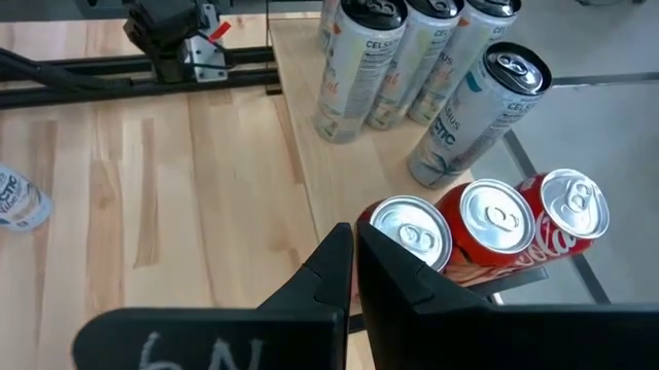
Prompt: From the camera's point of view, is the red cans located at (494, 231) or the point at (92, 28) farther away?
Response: point at (92, 28)

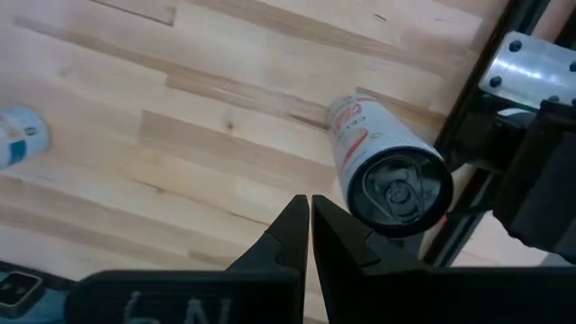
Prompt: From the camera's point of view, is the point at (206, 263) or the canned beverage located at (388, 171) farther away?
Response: point at (206, 263)

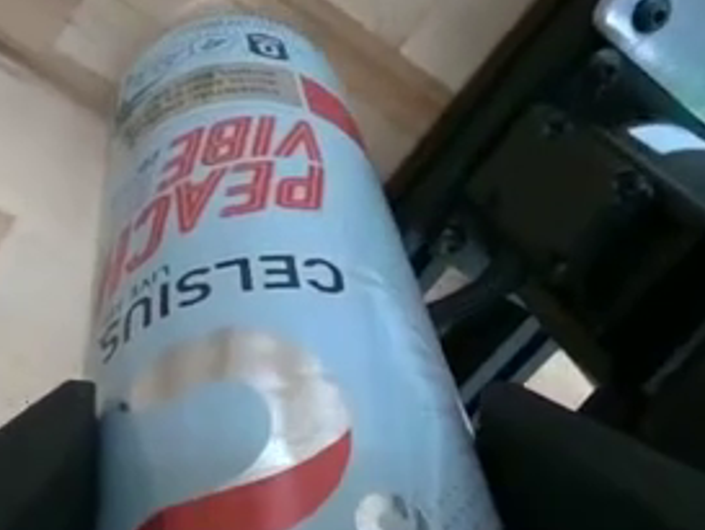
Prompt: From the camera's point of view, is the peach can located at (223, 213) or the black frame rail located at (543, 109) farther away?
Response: black frame rail

